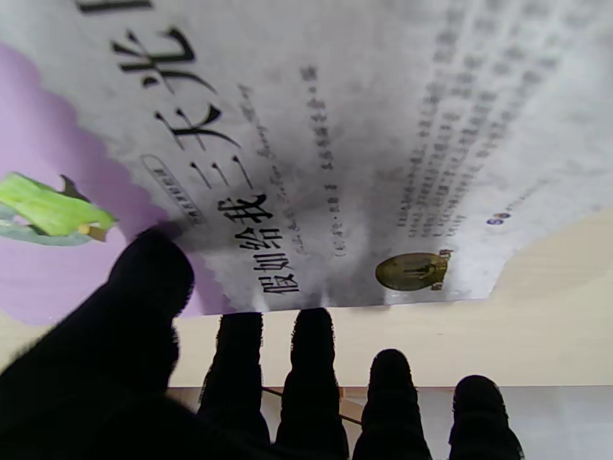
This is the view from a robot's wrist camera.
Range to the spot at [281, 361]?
26.6 centimeters
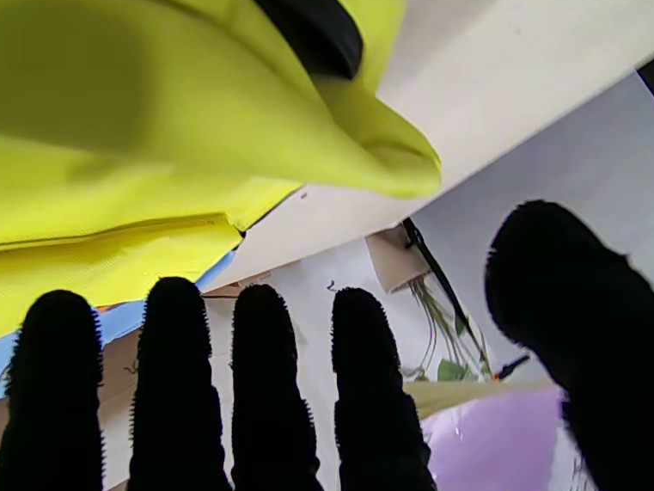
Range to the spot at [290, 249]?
64.4 centimeters
